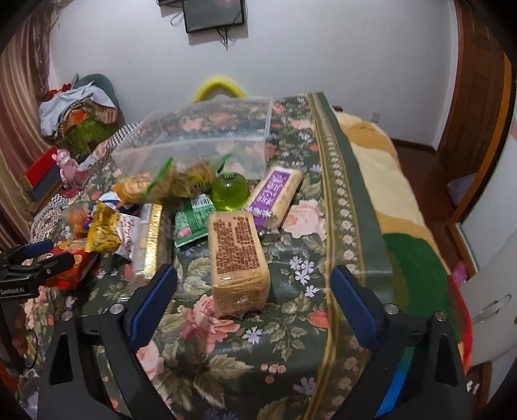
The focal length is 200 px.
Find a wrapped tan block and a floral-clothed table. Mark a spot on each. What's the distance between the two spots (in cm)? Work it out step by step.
Wrapped tan block: pixel (237, 255), depth ≈ 15.9 cm
Floral-clothed table: pixel (291, 323), depth ≈ 16.3 cm
Difference across the image ≈ 8.3 cm
Depth difference = 16.3 − 15.9 = 0.4 cm
Distance = √(difference across the image² + depth difference²) = √(8.3² + 0.4²) = 8.3 cm
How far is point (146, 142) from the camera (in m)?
0.353
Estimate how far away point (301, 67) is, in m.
1.090
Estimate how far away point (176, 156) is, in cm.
27.6
